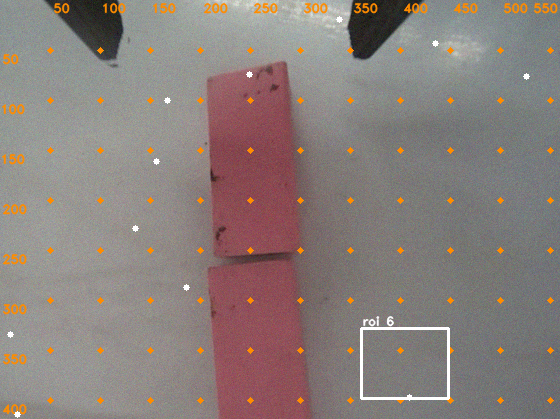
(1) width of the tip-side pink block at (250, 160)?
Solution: 0.028 m, roughly.
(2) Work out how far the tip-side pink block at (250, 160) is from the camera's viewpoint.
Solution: 0.109 m or so.
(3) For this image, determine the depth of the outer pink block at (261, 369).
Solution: I'd say 0.101 m.
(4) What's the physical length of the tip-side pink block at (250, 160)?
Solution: It measures roughly 0.059 m.
